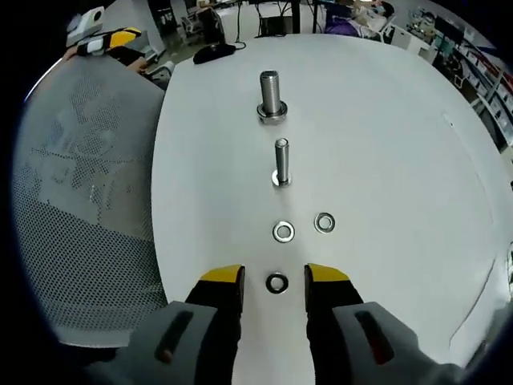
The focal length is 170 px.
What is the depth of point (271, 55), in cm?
29.0
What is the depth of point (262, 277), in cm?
13.6
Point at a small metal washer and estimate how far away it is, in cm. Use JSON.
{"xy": [282, 224], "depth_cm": 15.2}
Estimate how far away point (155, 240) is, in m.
0.155
